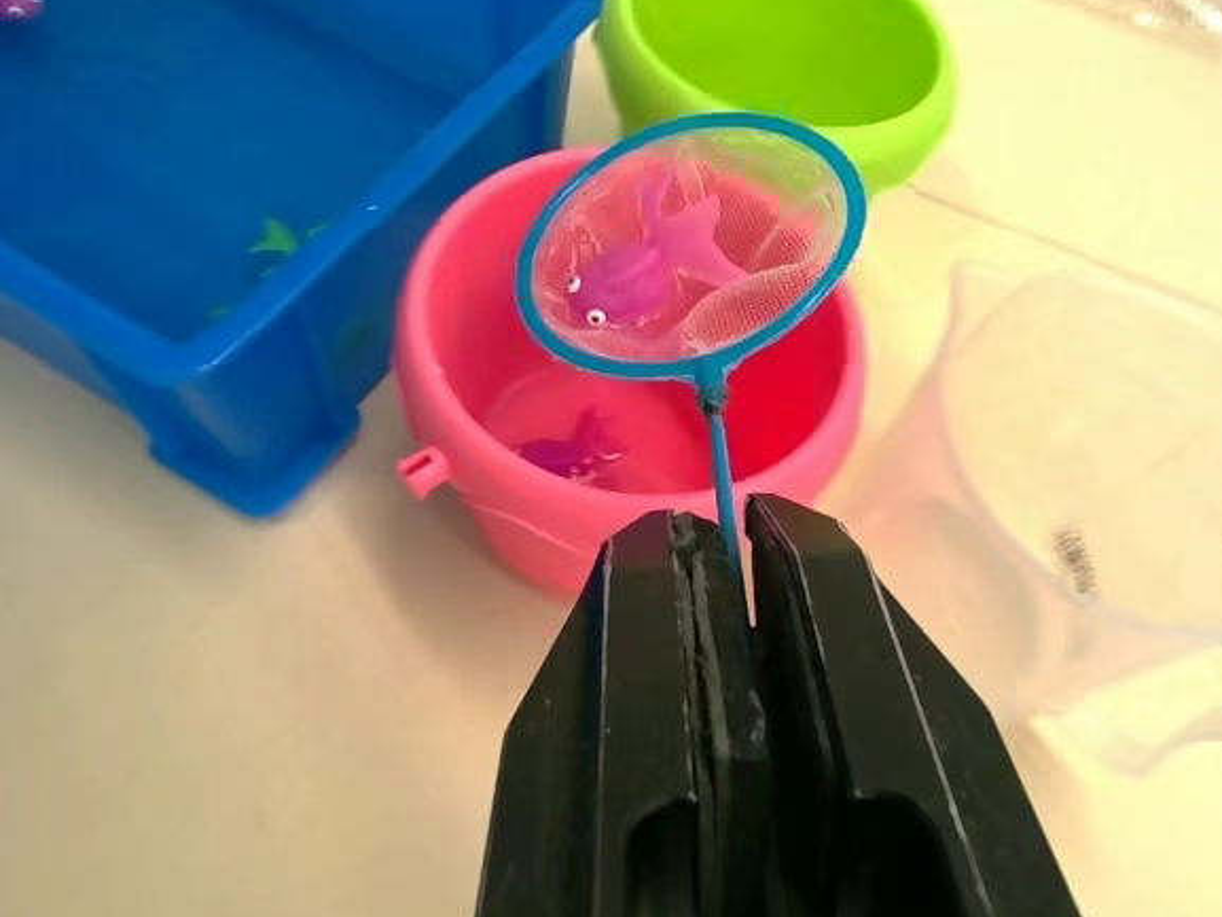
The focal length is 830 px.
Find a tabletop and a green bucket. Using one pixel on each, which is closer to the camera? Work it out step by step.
Tabletop: pixel (257, 740), depth ~ 21.3 cm
Green bucket: pixel (774, 45), depth ~ 30.7 cm
Depths: 21.3 < 30.7
Closer to the camera: tabletop
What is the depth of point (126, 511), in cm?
23.2
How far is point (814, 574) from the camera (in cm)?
7.1
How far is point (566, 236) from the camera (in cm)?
18.2
